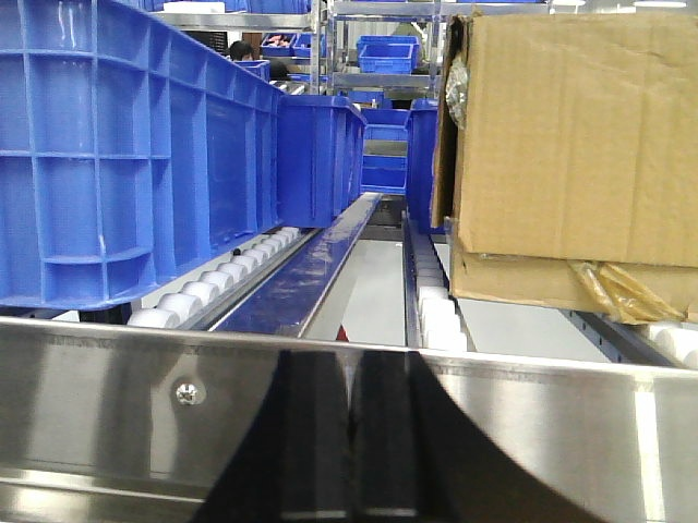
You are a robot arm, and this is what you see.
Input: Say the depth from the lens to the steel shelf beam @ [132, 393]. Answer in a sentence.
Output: Seen from the camera, the steel shelf beam @ [132, 393] lies at a depth of 21.1 cm.
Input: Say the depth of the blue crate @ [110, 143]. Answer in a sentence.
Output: Seen from the camera, the blue crate @ [110, 143] lies at a depth of 29.0 cm.
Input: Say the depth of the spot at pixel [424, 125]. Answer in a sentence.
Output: Seen from the camera, the spot at pixel [424, 125] lies at a depth of 67.6 cm.
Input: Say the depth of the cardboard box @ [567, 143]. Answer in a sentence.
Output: Seen from the camera, the cardboard box @ [567, 143] lies at a depth of 34.3 cm.
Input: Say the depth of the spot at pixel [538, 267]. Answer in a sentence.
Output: Seen from the camera, the spot at pixel [538, 267] lies at a depth of 36.2 cm.
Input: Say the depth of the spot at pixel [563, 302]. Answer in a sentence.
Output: Seen from the camera, the spot at pixel [563, 302] lies at a depth of 36.4 cm.
